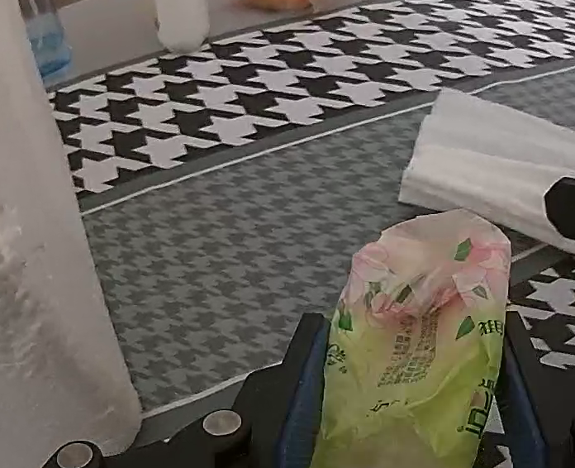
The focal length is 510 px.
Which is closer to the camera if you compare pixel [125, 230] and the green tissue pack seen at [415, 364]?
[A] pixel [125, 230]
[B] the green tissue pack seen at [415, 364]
[B]
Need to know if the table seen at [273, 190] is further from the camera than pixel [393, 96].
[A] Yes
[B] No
[B]
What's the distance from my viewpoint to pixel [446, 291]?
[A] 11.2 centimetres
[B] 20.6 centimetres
[A]
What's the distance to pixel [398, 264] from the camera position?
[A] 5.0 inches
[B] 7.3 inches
[A]
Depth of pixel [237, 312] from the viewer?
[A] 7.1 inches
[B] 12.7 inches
[A]
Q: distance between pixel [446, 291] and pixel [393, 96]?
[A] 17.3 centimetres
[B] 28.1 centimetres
[A]
